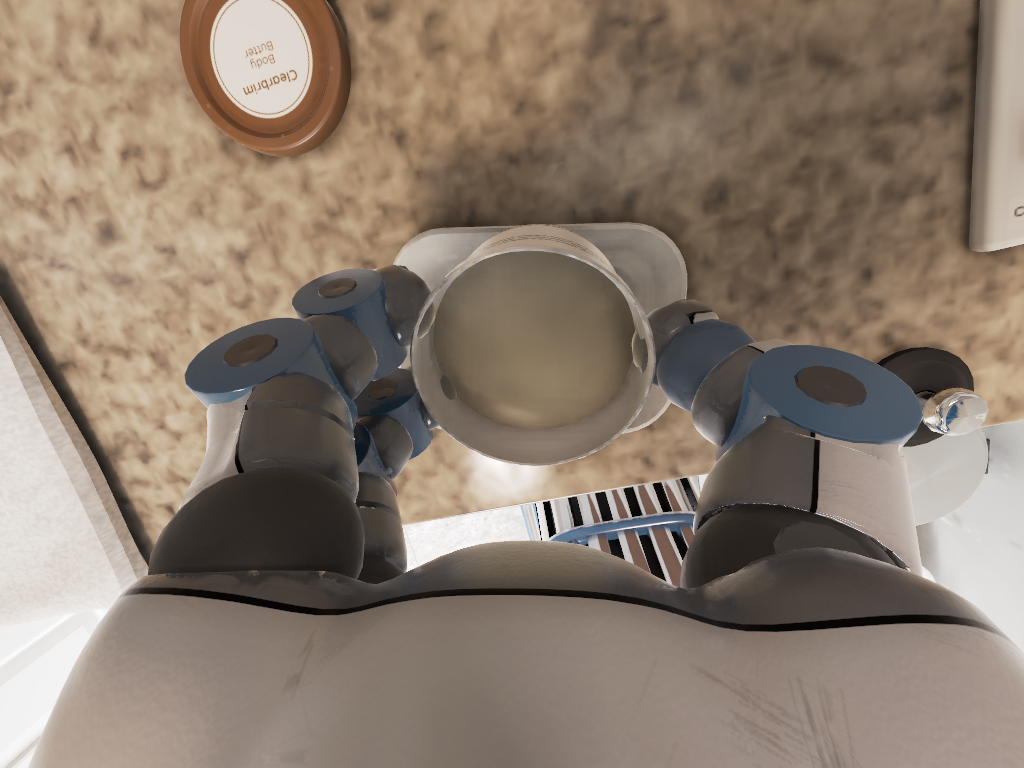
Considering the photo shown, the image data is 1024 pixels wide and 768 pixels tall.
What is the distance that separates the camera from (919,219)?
161 millimetres

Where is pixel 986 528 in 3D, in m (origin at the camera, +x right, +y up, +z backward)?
(0.931, -0.284, -0.746)

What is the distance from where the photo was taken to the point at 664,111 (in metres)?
0.158

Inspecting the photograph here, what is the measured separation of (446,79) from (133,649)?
0.653ft

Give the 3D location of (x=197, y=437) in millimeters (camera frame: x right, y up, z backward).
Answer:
(-180, -31, -218)

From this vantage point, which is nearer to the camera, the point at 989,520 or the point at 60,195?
the point at 60,195

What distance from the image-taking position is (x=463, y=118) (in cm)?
16.5

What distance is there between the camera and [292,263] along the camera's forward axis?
0.187m

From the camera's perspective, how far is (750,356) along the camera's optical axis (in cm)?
7.9

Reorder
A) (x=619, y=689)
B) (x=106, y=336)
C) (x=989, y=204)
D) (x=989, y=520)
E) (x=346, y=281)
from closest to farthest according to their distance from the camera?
(x=619, y=689) < (x=346, y=281) < (x=989, y=204) < (x=106, y=336) < (x=989, y=520)

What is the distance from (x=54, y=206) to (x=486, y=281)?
0.243 meters

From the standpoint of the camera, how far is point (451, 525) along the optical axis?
122.8 cm

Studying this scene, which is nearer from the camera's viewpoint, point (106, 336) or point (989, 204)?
point (989, 204)

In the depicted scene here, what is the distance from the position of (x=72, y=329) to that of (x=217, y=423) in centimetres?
24.0

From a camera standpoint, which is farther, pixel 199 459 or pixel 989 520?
pixel 989 520

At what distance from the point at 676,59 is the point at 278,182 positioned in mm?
181

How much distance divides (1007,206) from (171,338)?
381mm

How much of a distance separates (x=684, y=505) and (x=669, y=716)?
68.7 cm

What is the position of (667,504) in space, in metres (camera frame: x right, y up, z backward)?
(0.264, -0.205, -0.647)

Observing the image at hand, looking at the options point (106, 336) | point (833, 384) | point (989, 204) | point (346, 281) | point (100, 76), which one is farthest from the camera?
point (106, 336)

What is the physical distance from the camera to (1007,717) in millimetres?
28

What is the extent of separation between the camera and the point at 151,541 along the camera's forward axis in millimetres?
240

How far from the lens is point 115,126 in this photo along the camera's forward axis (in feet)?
0.581
